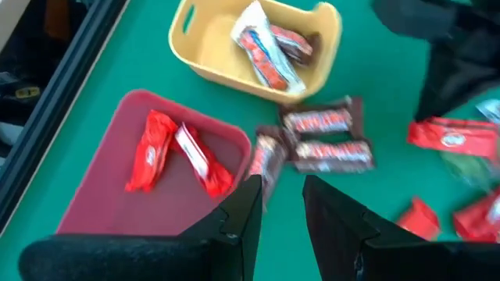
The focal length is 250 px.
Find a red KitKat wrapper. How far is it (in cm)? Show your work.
Position in the image: (464, 136)
Endpoints: (451, 151), (457, 120)
Size in the image = √((457 − 451)² + (151 − 120)²) = 32 px
True size ≈ 2.8 cm
Distance = focal length × true size ÷ size in the image = 250 × 2.8 ÷ 32 = 21.9 cm
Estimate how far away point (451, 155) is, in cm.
27.0
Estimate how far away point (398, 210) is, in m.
0.27
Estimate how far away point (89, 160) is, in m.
0.29
